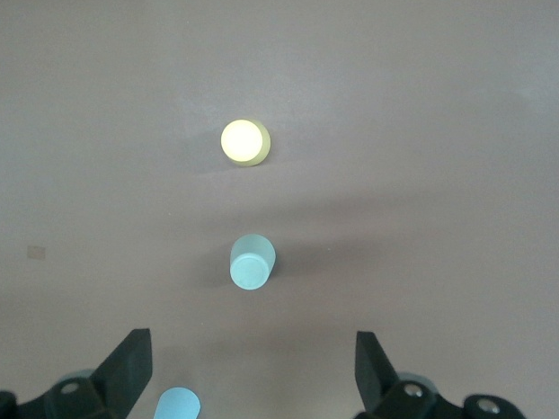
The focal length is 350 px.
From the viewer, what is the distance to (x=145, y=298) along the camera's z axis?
0.60 m

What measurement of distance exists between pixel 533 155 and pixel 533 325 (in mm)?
302

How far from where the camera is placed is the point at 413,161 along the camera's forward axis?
0.56 meters

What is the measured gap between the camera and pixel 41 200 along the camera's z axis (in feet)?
1.86

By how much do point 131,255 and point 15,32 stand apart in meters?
0.38

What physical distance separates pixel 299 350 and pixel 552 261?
46.3 cm

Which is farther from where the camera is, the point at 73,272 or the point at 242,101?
the point at 73,272

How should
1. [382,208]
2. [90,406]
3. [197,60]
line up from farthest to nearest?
[382,208] → [197,60] → [90,406]

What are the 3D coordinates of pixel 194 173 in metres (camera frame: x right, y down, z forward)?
(-0.137, -0.059, 0.564)

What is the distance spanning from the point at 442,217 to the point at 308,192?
22.8 cm

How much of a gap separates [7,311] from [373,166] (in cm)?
67.1

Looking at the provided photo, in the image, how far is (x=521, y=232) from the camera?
583mm

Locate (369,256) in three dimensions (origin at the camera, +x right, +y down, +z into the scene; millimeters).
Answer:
(153, 80, 588)

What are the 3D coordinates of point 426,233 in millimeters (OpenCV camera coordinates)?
(247, 40, 582)

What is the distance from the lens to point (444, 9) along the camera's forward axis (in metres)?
0.53

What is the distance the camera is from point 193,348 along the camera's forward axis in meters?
0.61

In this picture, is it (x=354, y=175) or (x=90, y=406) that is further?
(x=354, y=175)

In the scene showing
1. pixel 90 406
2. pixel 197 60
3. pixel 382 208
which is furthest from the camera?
pixel 382 208

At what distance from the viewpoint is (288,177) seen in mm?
567

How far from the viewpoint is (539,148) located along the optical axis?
562mm

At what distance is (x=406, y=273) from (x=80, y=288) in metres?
0.56

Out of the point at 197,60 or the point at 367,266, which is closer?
the point at 197,60

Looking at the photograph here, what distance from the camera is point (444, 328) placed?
61.0 centimetres
